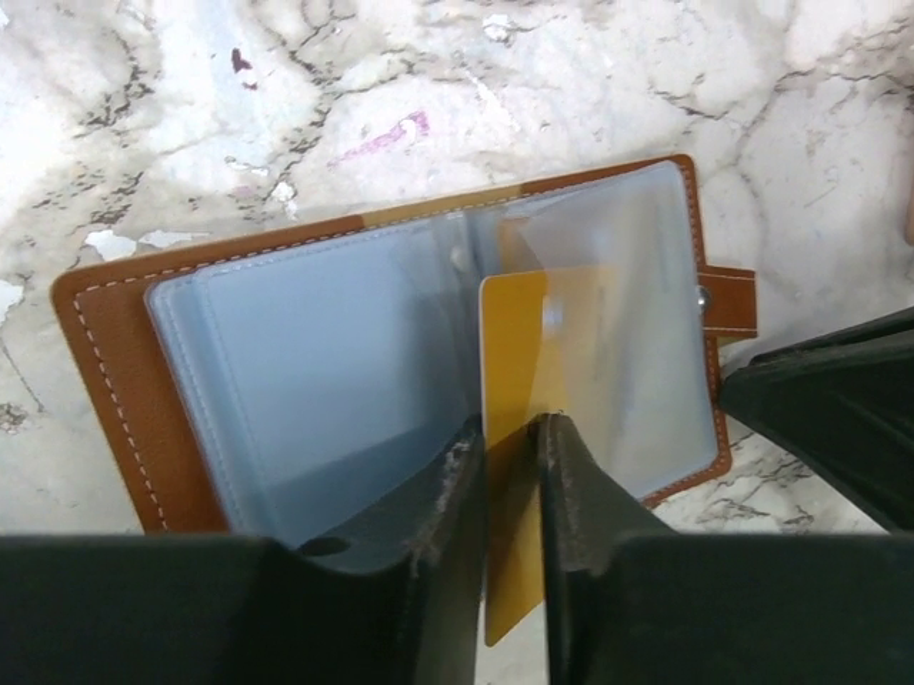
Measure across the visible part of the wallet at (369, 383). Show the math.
True span ≈ 17.5 cm
Opposite edges: (105, 434), (755, 311)
Span in the image = sqrt((755 - 105)^2 + (434 - 311)^2) = 662 px
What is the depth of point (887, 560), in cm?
3.3
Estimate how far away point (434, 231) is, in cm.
14.6
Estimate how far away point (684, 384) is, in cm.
18.8
